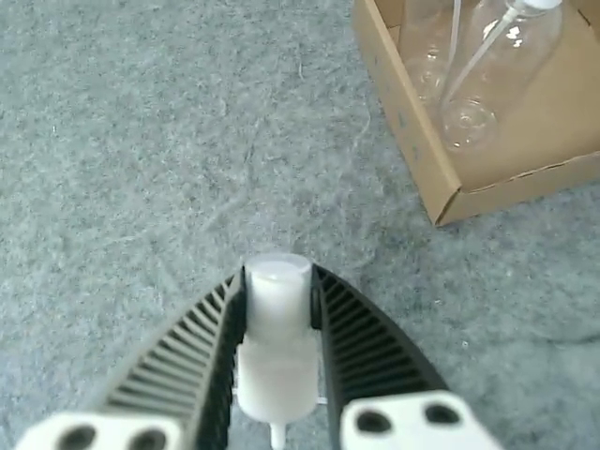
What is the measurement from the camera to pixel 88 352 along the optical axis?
0.871ft

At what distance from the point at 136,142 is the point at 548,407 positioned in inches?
12.15

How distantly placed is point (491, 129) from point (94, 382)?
11.76 inches

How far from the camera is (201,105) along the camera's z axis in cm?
31.3

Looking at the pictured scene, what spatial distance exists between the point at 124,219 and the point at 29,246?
70 mm

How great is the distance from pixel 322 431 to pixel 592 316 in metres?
0.163

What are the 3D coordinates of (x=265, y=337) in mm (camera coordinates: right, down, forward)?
(-10, 33, 131)

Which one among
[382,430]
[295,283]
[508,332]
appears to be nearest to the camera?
[382,430]

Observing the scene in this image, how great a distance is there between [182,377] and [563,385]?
0.223 metres

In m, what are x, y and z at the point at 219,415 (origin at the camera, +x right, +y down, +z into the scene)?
(-0.017, 0.039, 0.089)

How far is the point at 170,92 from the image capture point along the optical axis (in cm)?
32.1

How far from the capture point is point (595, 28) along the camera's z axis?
0.293 m

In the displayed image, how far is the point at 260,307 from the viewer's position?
128mm

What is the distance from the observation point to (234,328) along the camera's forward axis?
0.115 metres

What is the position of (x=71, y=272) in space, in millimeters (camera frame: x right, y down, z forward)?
(-152, 29, 284)

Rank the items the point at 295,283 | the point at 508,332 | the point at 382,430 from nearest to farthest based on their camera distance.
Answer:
1. the point at 382,430
2. the point at 295,283
3. the point at 508,332

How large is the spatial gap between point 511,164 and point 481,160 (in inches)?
0.73

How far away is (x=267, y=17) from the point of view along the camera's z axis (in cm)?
33.2

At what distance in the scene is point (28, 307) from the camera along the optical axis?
0.919 ft

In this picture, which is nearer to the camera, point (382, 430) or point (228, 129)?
point (382, 430)

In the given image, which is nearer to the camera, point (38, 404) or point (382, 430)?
point (382, 430)

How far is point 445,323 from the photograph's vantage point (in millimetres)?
245

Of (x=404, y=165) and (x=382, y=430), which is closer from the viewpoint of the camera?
(x=382, y=430)
